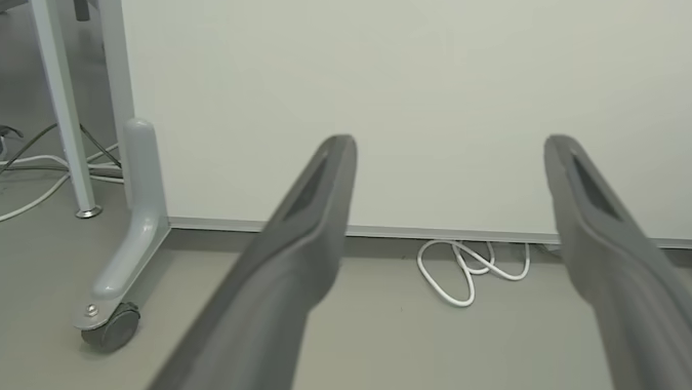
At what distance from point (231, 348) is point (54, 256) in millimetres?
965

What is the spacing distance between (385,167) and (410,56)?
0.183 metres

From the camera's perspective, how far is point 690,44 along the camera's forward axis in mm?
612

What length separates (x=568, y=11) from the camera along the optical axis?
2.013ft

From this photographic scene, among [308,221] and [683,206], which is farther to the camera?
[683,206]

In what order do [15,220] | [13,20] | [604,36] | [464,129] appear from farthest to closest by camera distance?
[13,20] > [15,220] > [464,129] > [604,36]

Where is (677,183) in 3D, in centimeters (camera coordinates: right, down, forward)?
(53.9, -1.0, 73.8)

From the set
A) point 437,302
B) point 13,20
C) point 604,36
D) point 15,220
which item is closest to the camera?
point 604,36

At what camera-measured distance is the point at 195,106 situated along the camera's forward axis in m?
0.764

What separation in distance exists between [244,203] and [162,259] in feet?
0.569

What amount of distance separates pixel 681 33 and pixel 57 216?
3.531 ft

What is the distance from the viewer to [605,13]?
607 mm

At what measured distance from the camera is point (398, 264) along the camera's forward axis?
89.0 cm

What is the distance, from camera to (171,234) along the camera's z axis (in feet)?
3.176

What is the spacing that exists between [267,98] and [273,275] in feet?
2.244

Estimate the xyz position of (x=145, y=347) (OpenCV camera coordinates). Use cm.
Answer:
(-25.7, 19.6, 77.2)

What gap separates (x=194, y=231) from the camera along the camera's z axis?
0.976m

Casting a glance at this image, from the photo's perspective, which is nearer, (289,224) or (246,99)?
(289,224)

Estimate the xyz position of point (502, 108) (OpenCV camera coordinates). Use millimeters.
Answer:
(227, -125, 704)

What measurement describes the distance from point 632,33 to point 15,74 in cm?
159.0

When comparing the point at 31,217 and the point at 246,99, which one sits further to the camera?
the point at 31,217

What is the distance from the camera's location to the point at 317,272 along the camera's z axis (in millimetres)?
91

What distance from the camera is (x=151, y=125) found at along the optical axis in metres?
0.790
